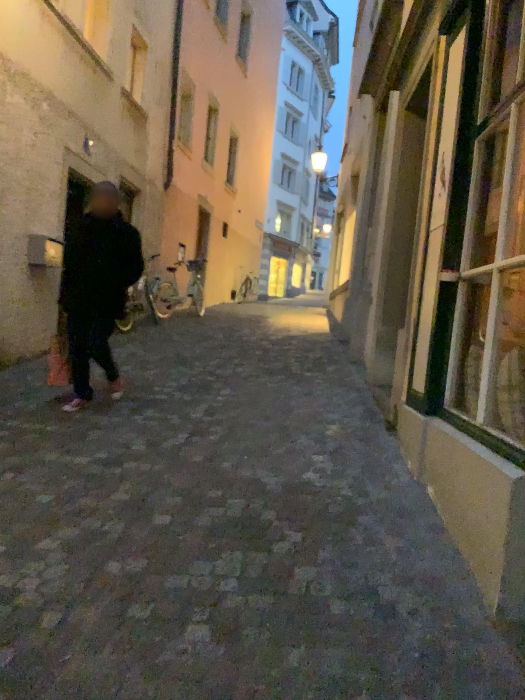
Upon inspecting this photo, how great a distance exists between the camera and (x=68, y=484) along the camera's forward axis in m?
3.06

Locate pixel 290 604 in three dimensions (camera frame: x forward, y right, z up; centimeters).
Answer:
(212, 10, -95)

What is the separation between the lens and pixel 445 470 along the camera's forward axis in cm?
276

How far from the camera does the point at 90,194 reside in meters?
4.17

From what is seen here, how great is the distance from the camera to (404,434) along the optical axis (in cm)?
366

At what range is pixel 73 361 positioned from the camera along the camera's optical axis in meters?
4.32

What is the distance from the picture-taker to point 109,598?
212 centimetres

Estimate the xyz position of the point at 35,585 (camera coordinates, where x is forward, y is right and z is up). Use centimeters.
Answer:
(218, -84, -90)

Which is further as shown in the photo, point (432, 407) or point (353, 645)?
point (432, 407)

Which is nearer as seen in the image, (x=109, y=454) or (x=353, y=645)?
(x=353, y=645)

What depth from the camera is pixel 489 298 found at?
2.79m

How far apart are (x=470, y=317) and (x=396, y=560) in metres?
1.34

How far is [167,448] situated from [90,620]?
1723mm

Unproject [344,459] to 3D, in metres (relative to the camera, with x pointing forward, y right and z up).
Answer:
(3.64, 0.52, -0.73)

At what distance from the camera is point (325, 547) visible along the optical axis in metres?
2.55

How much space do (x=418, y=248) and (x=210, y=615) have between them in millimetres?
2412

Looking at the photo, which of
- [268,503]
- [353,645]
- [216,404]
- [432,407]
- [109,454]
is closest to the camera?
[353,645]

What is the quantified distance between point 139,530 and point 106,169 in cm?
278

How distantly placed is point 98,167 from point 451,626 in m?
3.64

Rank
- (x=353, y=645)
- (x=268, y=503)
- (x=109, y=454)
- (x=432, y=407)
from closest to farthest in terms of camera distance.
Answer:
(x=353, y=645), (x=268, y=503), (x=432, y=407), (x=109, y=454)

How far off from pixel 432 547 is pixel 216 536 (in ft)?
3.16

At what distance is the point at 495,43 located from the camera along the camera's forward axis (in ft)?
10.2
